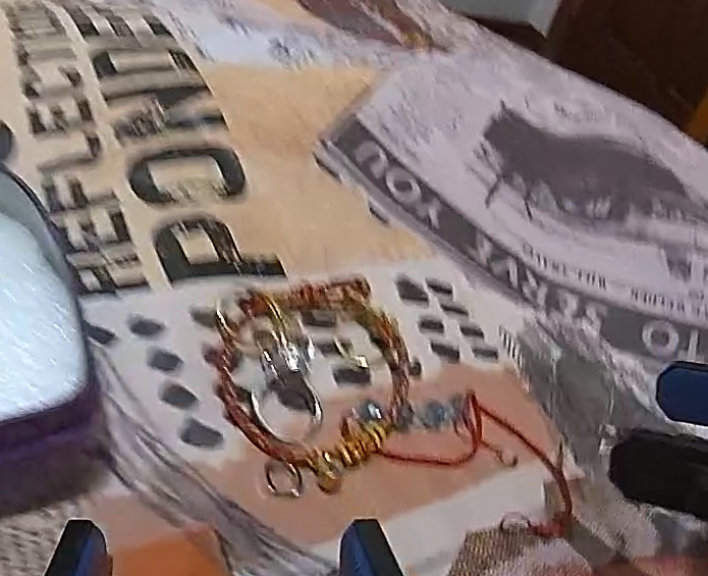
Query: What's the range from the camera to the newspaper-print blanket located at <580, 201>?
Result: About 29.1 centimetres
Query: What's the range from the camera to the surface at <33, 164>?
Result: About 19.1 centimetres
Query: What's the range from the camera to the surface at <399, 394>?
Result: About 18.6 centimetres
Query: What's the range from the camera to the surface at <120, 268>?
Result: About 17.8 centimetres
